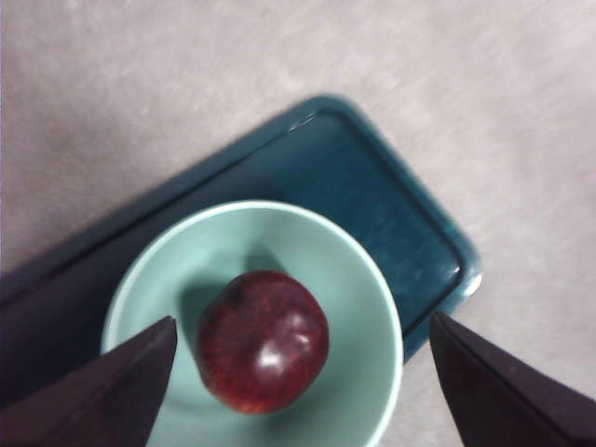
What's the sideways correction so the jaws line up with the plum near (263, 341)? (in centimeters)
1.8 centimeters left
Report the depth value at the plum near (263, 341). (in centimeters)
17.3 centimeters
Straight-line distance, gripper fingertips to the bowl near (358, 278)? (in centimeters)
8.5 centimeters
In the wrist-mounted camera's picture, how far above or below the tool's aim does the plum near (263, 341) appear? (in centimeters)
3.5 centimeters down
